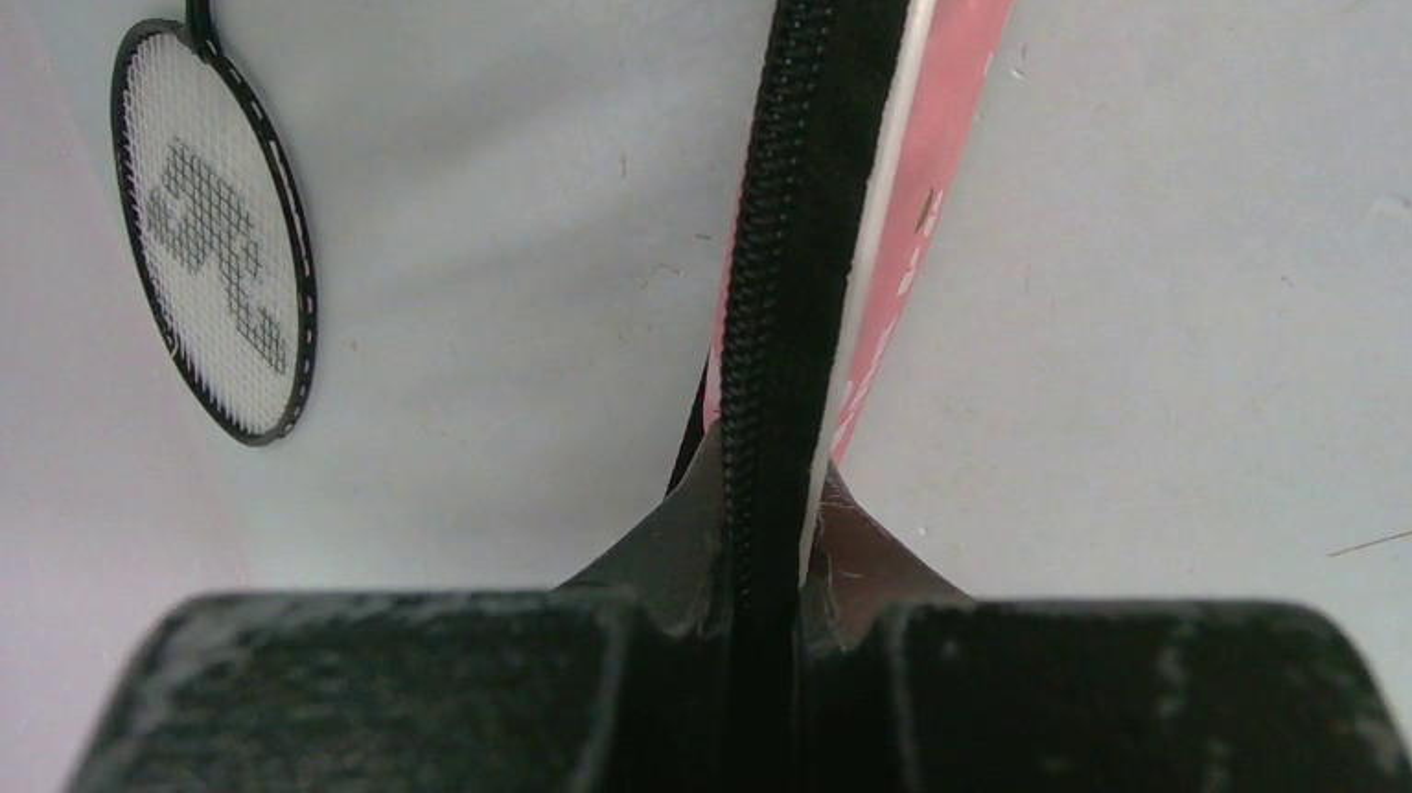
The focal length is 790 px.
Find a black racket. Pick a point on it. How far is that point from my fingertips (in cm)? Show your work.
Where the fingertips would meet: pixel (772, 447), depth: about 14.9 cm
Black racket: pixel (208, 190), depth: about 41.8 cm
Forward = object depth - fingertip depth = 41.8 - 14.9 = 26.9 cm
Right of the fingertips: about -30.5 cm
Down from the fingertips: about -10.5 cm
Total distance = sqrt(forward^2 + right^2 + down^2) = sqrt(26.9^2 + (-30.5)^2 + (-10.5)^2) = 42.0 cm
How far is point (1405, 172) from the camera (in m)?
0.148
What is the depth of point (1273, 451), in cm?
17.4
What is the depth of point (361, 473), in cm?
41.8
